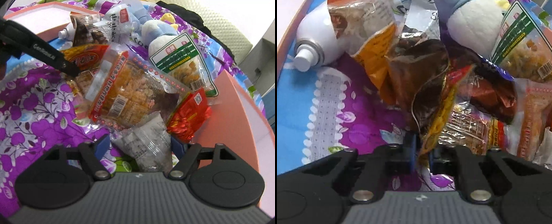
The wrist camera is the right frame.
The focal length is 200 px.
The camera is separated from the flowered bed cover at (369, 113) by 175mm.
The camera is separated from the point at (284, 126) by 134mm.
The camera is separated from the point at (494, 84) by 215mm.
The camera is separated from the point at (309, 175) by 69mm.
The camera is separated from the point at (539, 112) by 196mm.
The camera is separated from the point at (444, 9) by 289mm.
